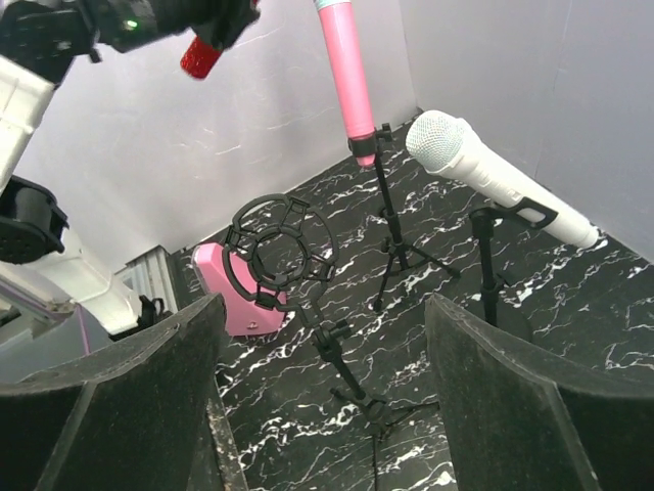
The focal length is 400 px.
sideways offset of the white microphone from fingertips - right 90 mm
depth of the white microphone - 312 mm
